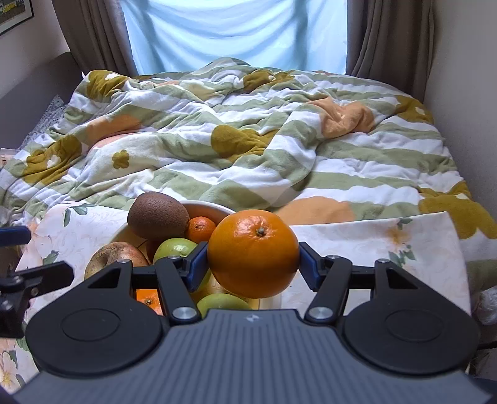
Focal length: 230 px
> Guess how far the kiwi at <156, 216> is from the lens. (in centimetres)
20.4 centimetres.
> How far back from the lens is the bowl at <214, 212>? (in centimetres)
23.5 centimetres.
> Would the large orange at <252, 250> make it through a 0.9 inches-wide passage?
No.
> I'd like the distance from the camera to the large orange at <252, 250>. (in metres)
0.110 metres.
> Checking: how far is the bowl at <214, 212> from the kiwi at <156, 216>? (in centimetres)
6.0 centimetres.
